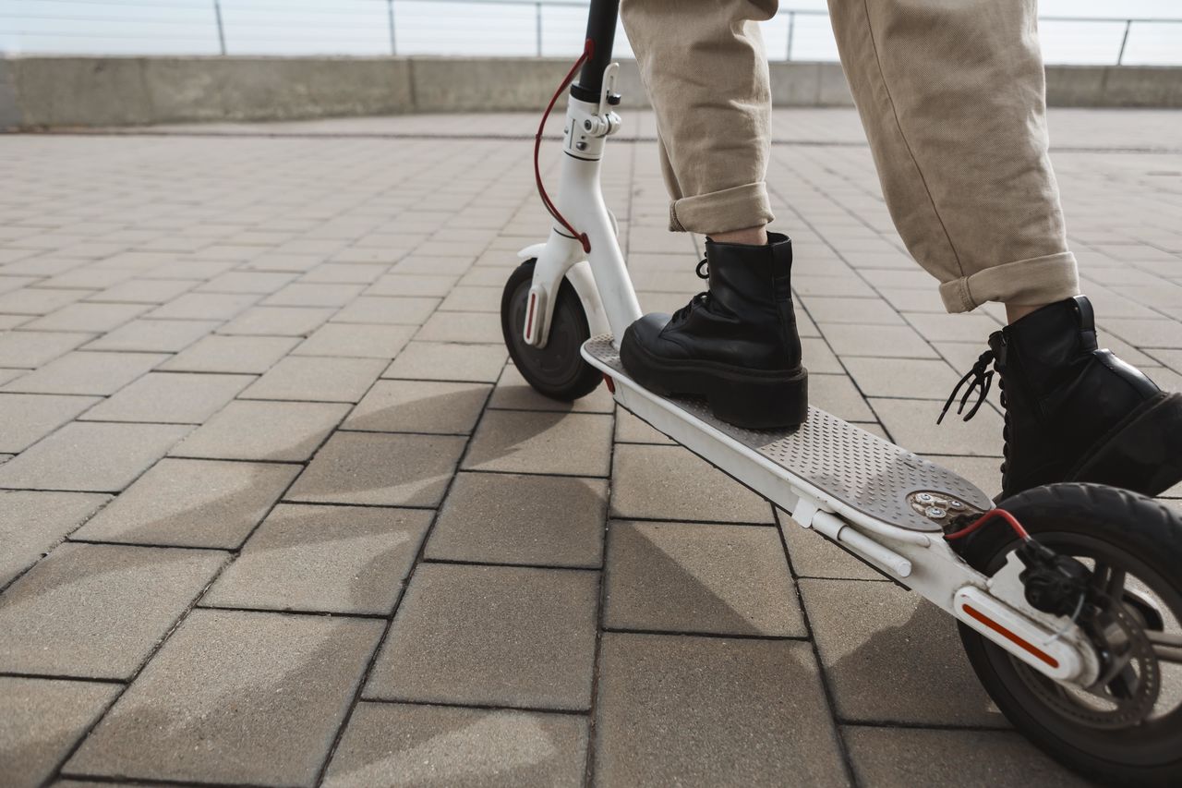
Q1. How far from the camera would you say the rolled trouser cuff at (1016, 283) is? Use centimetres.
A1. 102.9

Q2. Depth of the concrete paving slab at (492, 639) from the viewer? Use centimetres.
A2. 112.0

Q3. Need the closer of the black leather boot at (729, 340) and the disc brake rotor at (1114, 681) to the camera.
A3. disc brake rotor

